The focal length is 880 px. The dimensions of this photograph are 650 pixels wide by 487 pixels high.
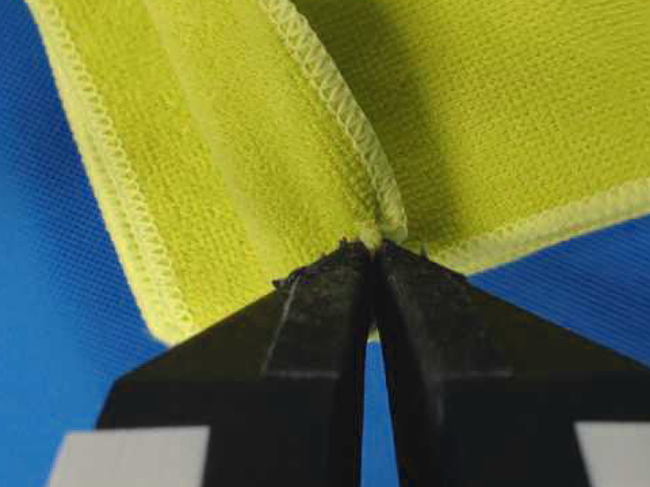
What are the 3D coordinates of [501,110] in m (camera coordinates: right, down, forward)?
(0.038, -0.029, 0.190)

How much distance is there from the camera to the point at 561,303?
224 millimetres

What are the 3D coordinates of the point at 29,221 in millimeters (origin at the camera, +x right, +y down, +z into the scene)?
(-76, -6, 229)

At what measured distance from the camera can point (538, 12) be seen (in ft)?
0.631

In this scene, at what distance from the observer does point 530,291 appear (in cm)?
22.3

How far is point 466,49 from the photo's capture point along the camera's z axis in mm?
192

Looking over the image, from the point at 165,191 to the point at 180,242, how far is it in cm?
1.2

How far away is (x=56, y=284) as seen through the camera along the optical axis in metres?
0.230

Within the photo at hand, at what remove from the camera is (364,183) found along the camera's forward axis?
171mm

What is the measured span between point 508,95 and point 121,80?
0.084 metres

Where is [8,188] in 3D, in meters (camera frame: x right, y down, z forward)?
(-0.081, -0.014, 0.229)

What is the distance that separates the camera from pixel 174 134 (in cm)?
19.0

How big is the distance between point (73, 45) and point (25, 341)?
0.273 feet

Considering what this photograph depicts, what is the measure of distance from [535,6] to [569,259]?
6.6 centimetres

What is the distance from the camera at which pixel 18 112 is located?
0.745 feet

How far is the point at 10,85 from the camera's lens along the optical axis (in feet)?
0.744

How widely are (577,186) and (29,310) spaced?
0.464 ft

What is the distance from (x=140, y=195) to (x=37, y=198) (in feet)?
0.169
